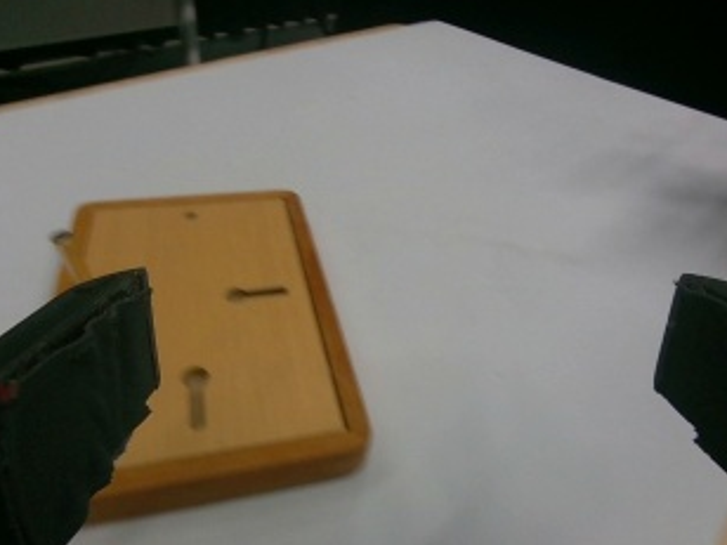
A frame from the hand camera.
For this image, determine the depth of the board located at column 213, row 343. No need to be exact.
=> 8 in, roughly.
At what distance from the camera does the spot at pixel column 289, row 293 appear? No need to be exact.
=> The depth is 9 in.
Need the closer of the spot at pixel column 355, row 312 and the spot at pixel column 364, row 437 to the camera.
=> That would be the spot at pixel column 364, row 437.
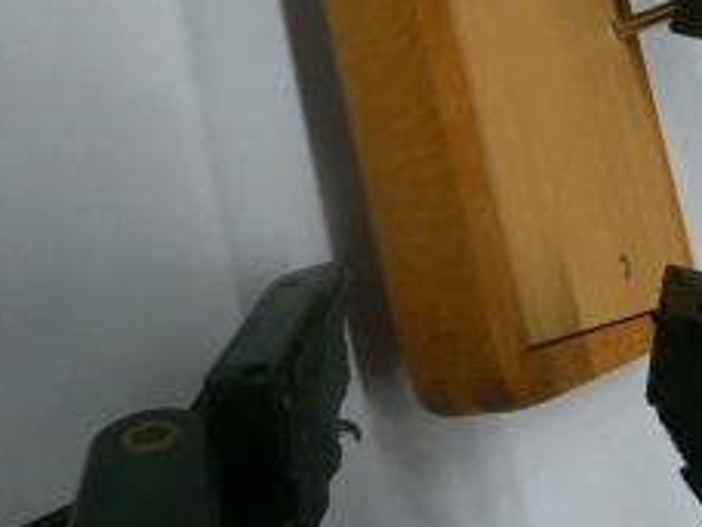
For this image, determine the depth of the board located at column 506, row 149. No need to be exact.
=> 4 in, roughly.
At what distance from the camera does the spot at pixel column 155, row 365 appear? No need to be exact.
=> The depth is 4 in.
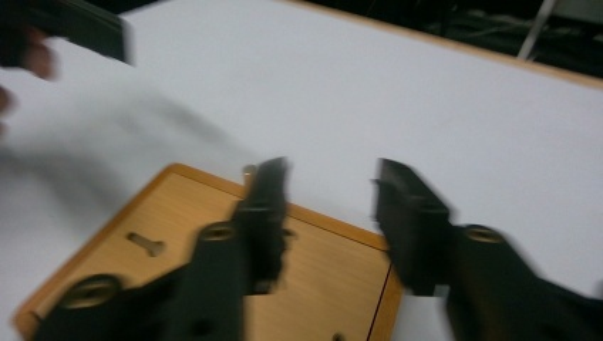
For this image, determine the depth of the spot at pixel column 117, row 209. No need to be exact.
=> 9 in, roughly.
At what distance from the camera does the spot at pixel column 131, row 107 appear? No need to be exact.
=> The depth is 12 in.
